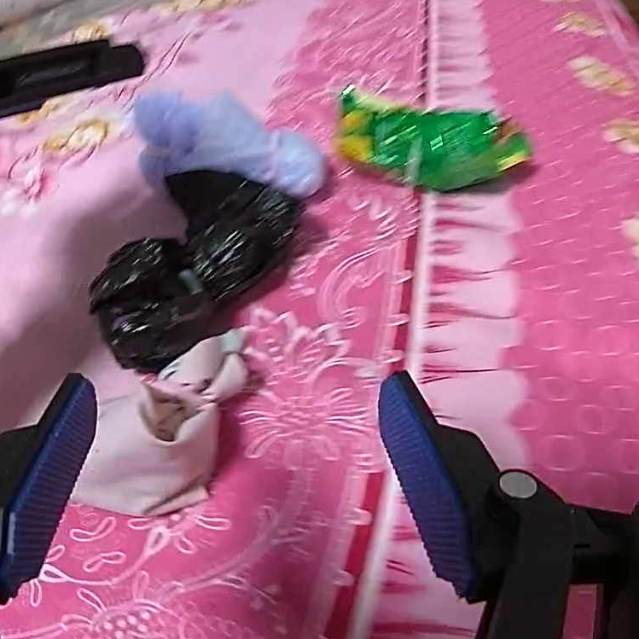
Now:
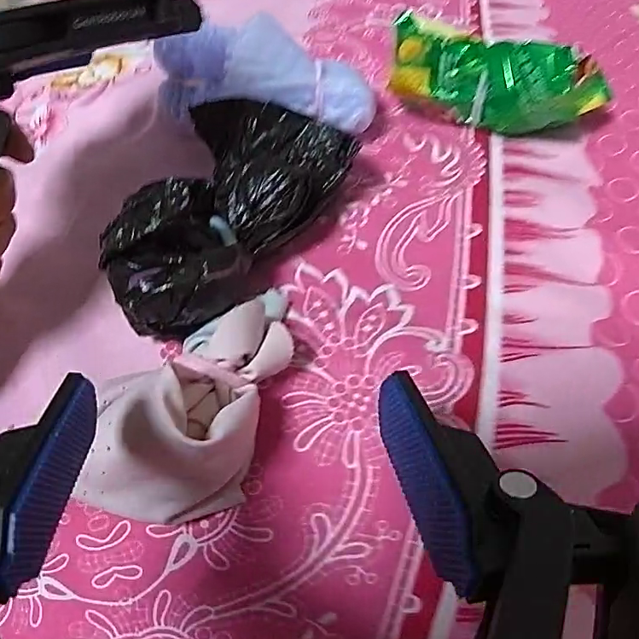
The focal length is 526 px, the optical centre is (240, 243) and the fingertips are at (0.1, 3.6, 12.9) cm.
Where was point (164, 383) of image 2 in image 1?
[141, 400]
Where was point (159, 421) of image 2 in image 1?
[137, 431]
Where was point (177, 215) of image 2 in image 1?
[152, 269]
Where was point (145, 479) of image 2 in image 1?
[126, 477]
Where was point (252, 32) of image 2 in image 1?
[217, 110]
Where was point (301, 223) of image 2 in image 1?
[257, 274]
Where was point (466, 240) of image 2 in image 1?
[397, 284]
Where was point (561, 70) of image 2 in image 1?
[480, 134]
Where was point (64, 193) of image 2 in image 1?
[60, 249]
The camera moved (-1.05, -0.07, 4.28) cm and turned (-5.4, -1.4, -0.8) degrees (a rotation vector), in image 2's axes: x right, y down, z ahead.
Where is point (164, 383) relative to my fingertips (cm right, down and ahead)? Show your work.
In image 1: (141, 400)
Lens distortion: too large to triangulate
Depth by eye ≈ 14.0 cm
Right of the camera = (x - centre x) · depth / focal length = (164 - 240) · 14.0 / 526 = -2.0 cm
Down from the camera = (y - centre y) · depth / focal length = (383 - 243) · 14.0 / 526 = 3.7 cm
From the fingertips = (right, down, depth) - fingertips = (-2.0, 3.7, 14.0) - (0.1, 3.6, 12.9) = (-2.1, 0.1, 1.1) cm
Between the fingers? maybe
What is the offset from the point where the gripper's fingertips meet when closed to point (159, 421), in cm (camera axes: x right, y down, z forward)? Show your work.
In image 1: (137, 431)
Lens distortion: too large to triangulate
Depth by eye ≈ 13.2 cm
Right of the camera ≈ -2.1 cm
Down from the camera ≈ 4.7 cm
From the fingertips = (right, down, depth) - fingertips = (-2.1, 4.7, 13.2) - (0.1, 3.6, 12.9) = (-2.2, 1.1, 0.3) cm
Between the fingers? maybe
